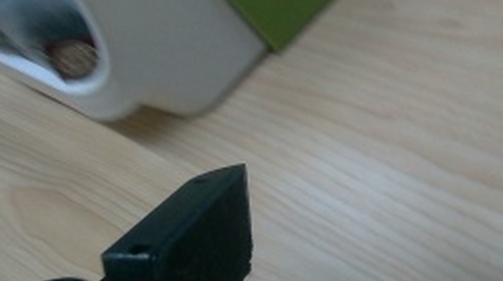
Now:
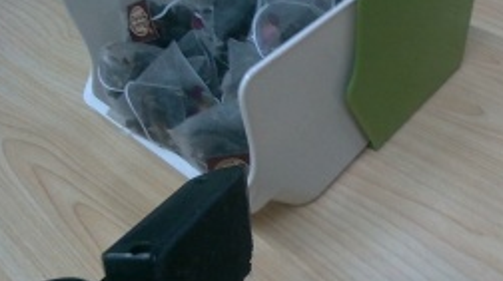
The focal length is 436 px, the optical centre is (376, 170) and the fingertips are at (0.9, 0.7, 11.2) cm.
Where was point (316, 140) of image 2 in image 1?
[189, 31]
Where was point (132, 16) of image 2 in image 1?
out of view
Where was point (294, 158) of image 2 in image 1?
[163, 50]
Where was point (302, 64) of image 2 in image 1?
out of view
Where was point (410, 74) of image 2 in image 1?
out of view
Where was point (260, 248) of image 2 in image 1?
[153, 163]
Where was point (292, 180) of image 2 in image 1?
[168, 80]
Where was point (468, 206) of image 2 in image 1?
[377, 94]
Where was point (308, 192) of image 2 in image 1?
[195, 96]
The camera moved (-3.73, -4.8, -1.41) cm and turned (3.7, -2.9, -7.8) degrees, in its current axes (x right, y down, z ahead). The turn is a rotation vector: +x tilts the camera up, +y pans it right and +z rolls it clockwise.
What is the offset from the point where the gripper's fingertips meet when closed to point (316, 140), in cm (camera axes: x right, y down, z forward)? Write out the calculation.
Same point in image 1: (189, 31)
Lens distortion: small
With the camera's turn undone = (189, 31) rotated by (-3.7, 2.9, 7.8) degrees = (236, 42)
Shift in y = 42 - 140 = -98 px
Pixels from centre = 42 - 170 = -128 px
Depth = (focal length * move down - pixels from centre * move ahead) / shift = (436 * (-4.8) - (-128) * (-1.41)) / (-98) = (-2092.8 - 180.48) / (-98) = -2273.28 / (-98) = 23.2 cm
Right of the camera = (x - centre x) * depth / focal length = (316 - 376) * 23.2 / 436 = -3.2 cm
Down from the camera = (y - centre y) * depth / focal length = (140 - 170) * 23.2 / 436 = -1.6 cm
Offset = (right, down, depth) - fingertips = (-3.2, -1.6, 23.2) - (0.9, 0.7, 11.2) = (-4.1, -2.3, 12.0) cm
Between the fingers? no
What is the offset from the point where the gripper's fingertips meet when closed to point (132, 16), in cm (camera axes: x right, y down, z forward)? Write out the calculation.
Same point in image 1: out of view, so can't triangulate
Estimated depth ≈ 23.4 cm
Right of the camera ≈ -13.2 cm
Down from the camera ≈ -8.4 cm
Offset = (right, down, depth) - fingertips = (-13.2, -8.4, 23.4) - (0.9, 0.7, 11.2) = (-14.1, -9.1, 12.2) cm
Between the fingers? no
